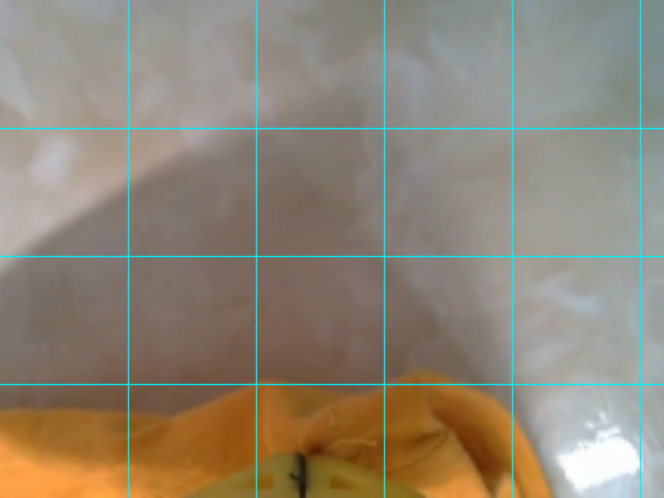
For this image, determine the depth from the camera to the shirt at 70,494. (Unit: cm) 16.9
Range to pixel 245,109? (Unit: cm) 15.7
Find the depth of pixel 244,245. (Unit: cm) 16.3
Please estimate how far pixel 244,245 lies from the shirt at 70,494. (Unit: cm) 10.3
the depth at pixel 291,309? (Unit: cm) 16.5
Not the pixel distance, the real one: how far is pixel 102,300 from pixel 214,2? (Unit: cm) 9.6
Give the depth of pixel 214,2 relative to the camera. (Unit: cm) 15.3
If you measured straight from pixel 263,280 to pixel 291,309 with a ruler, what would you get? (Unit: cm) 1.2
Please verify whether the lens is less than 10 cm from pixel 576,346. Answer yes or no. no
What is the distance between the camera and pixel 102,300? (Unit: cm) 16.7
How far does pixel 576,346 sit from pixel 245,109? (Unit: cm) 12.1
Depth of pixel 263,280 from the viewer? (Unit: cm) 16.4
